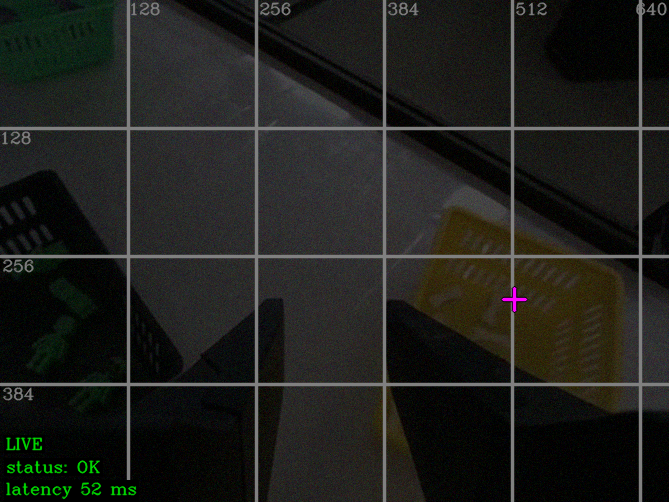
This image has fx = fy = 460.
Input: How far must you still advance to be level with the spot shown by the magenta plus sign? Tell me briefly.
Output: Close to 18.0 centimeters.
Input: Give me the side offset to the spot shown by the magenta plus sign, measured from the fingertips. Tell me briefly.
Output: About 13.4 centimeters to the right, I think.
